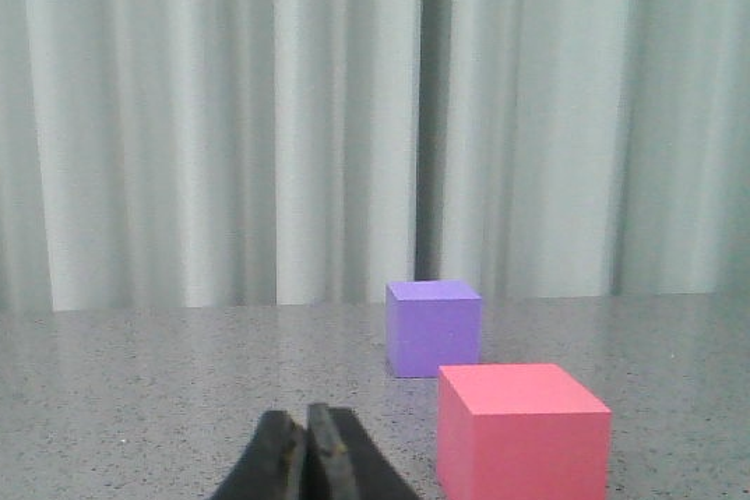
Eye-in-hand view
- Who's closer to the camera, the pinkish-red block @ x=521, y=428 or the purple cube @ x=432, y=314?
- the pinkish-red block
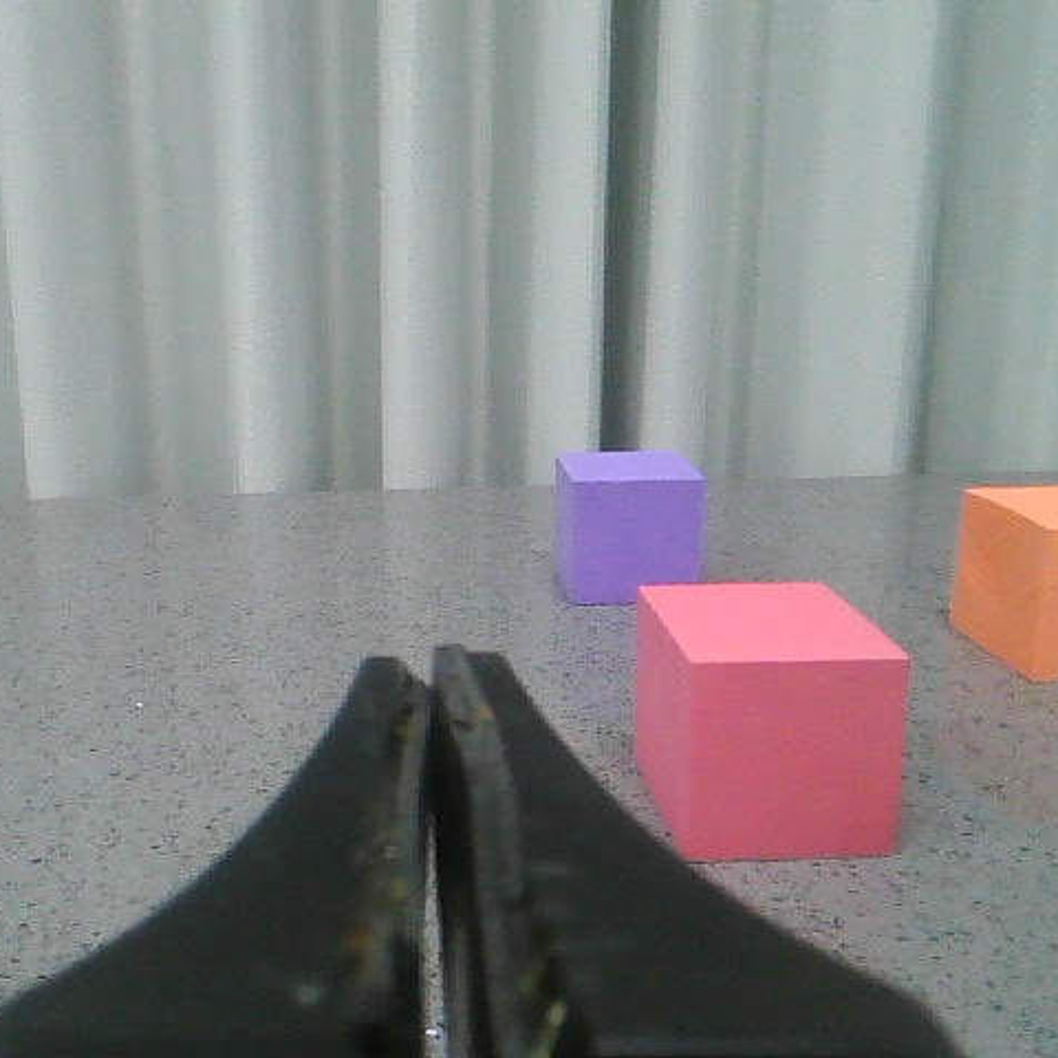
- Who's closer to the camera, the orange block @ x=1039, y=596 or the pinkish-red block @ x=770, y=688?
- the pinkish-red block
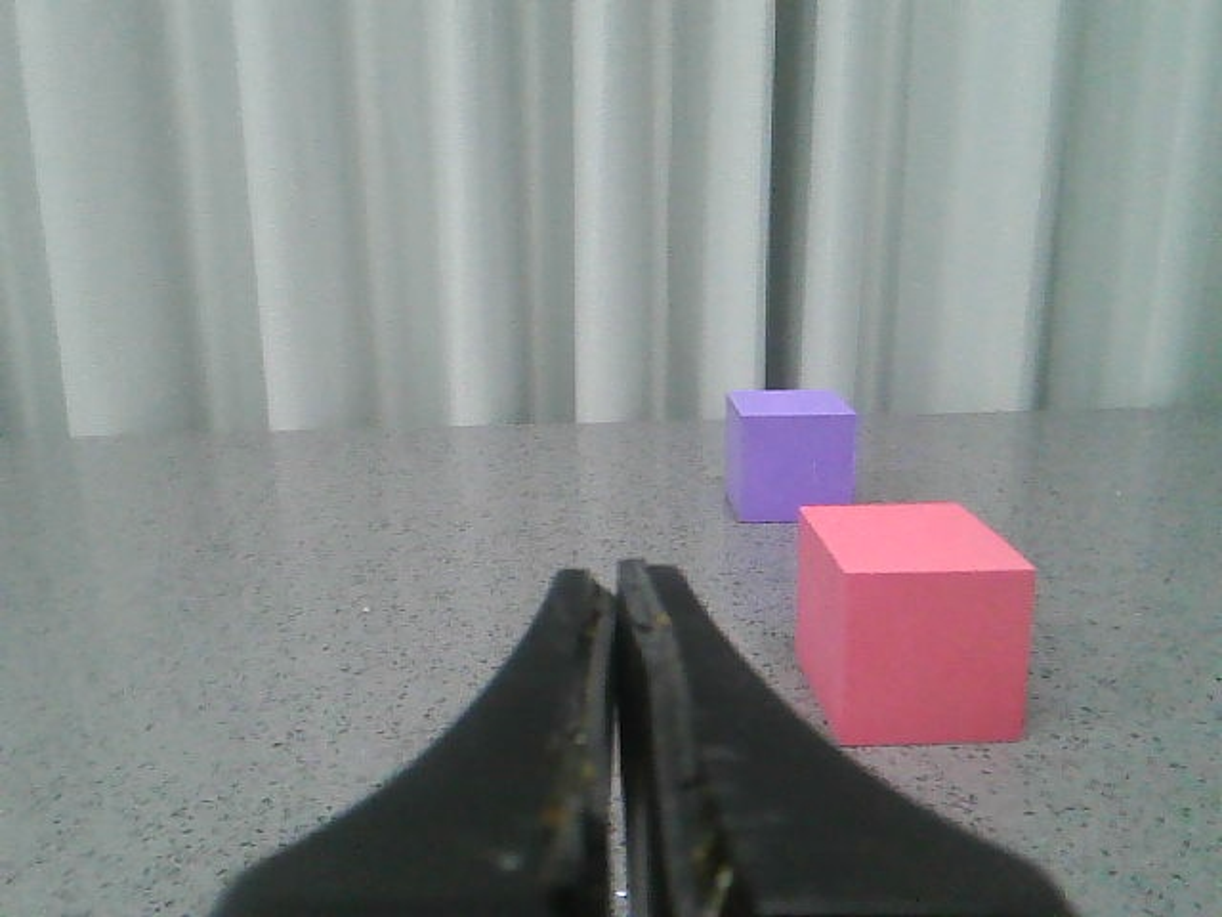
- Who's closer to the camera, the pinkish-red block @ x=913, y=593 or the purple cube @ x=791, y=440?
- the pinkish-red block
